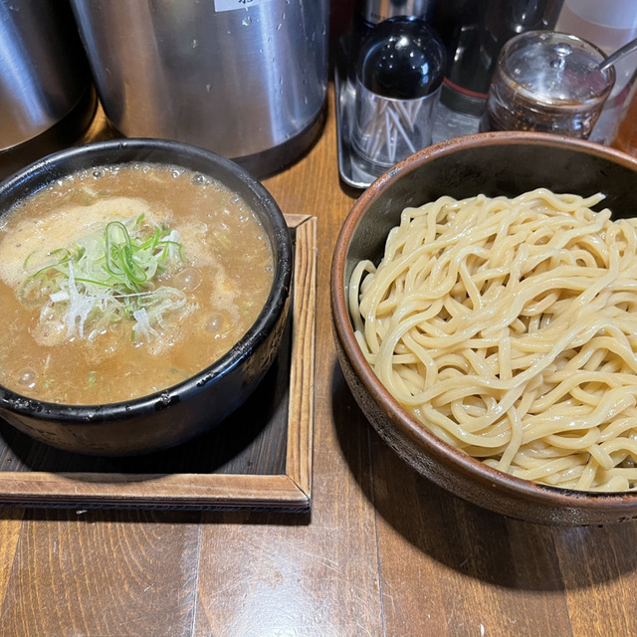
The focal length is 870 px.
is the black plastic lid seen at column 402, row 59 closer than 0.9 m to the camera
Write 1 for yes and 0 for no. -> 1
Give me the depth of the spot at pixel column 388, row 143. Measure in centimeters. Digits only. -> 52
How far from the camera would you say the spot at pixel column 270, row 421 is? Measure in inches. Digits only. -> 16
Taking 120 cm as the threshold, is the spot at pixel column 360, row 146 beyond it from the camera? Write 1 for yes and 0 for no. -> 0
